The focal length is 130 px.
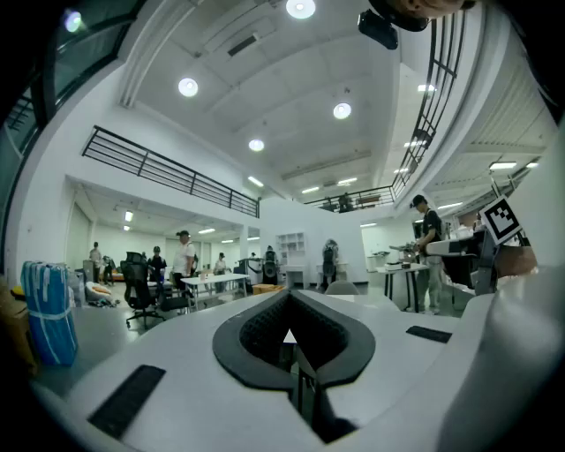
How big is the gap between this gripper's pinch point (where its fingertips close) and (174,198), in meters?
4.03

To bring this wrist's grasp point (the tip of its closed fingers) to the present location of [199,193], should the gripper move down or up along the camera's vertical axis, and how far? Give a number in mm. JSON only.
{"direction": "up", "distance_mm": 1039}

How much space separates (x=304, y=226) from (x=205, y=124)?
17.237ft

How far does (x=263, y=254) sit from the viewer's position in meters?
5.28

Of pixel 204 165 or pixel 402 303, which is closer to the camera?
pixel 402 303

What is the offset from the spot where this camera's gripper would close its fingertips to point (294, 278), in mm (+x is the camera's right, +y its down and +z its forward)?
(265, 1917, 4558)

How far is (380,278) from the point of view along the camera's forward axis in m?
3.96

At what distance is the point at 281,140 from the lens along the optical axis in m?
5.48

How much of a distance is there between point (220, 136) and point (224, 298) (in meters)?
5.47

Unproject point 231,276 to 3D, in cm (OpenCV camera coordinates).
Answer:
(-107.9, 102.2, 240.7)

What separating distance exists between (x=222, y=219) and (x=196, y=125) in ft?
11.21

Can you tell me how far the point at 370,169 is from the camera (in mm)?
7196

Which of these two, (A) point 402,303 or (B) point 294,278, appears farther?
(B) point 294,278

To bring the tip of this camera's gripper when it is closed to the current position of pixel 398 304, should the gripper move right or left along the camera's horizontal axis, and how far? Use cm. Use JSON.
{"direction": "right", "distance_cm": 210.6}

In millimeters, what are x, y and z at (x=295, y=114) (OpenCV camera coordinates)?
(314, -4166, 4189)

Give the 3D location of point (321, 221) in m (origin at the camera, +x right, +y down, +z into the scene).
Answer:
(1.224, -0.123, 4.602)

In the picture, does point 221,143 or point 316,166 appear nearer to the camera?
point 221,143

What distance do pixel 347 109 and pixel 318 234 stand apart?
403.7 cm

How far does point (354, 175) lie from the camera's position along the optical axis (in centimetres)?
789.8

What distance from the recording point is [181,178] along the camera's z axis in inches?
123.06

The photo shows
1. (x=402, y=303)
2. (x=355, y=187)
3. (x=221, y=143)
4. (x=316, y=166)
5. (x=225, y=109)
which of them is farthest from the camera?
(x=355, y=187)

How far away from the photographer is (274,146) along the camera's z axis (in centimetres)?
583.4

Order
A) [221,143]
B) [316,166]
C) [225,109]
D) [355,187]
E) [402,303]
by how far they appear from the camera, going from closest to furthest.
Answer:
1. [402,303]
2. [225,109]
3. [221,143]
4. [316,166]
5. [355,187]

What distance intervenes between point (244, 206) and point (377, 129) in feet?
21.59

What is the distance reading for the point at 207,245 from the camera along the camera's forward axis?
8235 mm

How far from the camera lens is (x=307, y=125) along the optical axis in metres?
4.71

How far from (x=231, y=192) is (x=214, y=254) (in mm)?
5391
